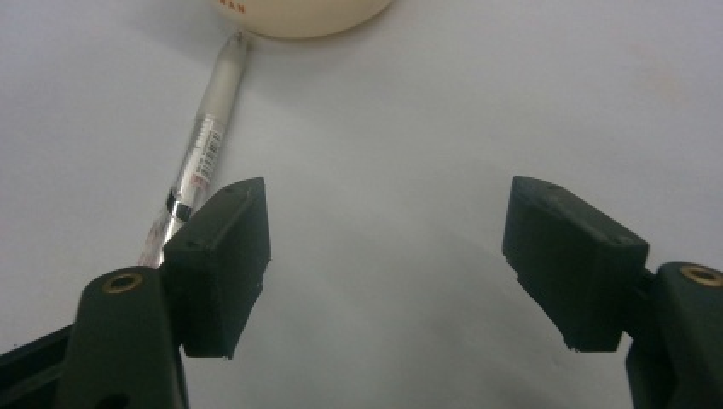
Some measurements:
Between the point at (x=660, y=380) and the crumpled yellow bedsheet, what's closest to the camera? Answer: not found
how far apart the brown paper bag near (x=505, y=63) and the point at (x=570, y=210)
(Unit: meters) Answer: can't see any brown paper bag
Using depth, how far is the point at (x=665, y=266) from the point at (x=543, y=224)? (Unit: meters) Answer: 0.023 metres
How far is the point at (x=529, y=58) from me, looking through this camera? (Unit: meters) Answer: 0.161 metres
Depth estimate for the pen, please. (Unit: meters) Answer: 0.135 metres
